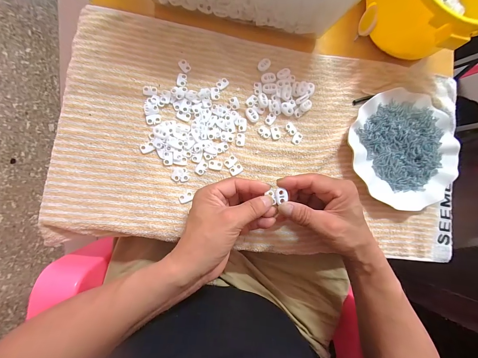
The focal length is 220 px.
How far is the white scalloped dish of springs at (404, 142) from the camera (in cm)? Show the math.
Opposite edges: (401, 87), (401, 211)
Real size ≈ 19.4 cm
Apparent size = 211 − 87 = 124 px
Depth = focal length × real size ÷ apparent size = 220 × 19.4 ÷ 124 = 34.4 cm
